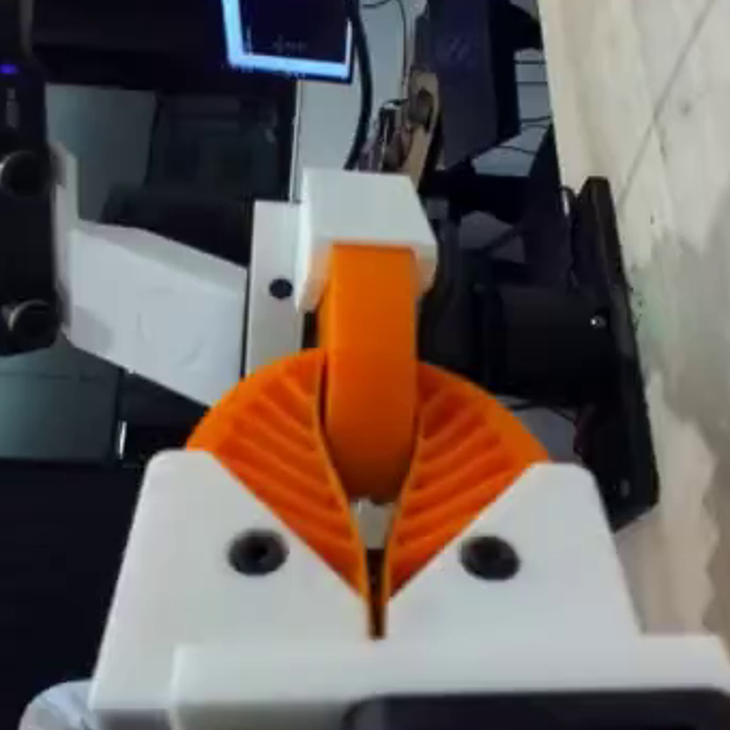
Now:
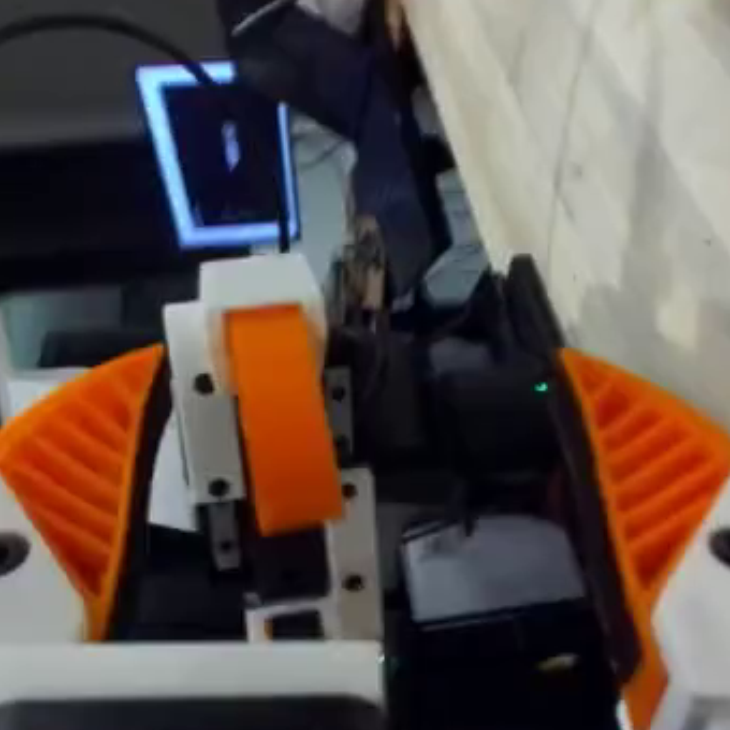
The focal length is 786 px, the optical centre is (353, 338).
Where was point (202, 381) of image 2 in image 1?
[278, 285]
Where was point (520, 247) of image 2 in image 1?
[598, 169]
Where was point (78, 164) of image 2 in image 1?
out of view
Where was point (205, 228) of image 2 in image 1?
[255, 55]
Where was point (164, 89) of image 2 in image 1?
out of view
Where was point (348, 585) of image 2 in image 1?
hidden
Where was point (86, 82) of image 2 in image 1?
out of view
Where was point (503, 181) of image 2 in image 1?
[594, 89]
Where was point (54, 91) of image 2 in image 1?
out of view
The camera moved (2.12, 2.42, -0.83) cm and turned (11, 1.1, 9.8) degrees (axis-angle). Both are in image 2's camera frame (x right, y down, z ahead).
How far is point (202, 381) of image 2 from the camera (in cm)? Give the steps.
Match in image 1: (278, 285)
Lens distortion: small
With the camera's turn undone = (278, 285) rotated by (-11, -1.1, -9.8) degrees = (267, 451)
Disparity in y = 451 − 381 = 70 px
Pixels from centre = 451 − 338 = 113 px
Depth = (focal length × move down − pixels from centre × move ahead) ÷ disparity = (786 × 2.42 − 113 × (-0.83)) ÷ 70 = (1902.12 − (-93.79)) ÷ 70 = 1995.91 ÷ 70 = 28.5 cm
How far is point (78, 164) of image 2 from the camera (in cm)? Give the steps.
Match in image 1: out of view, so can't triangulate
Estimated depth ≈ 326.5 cm
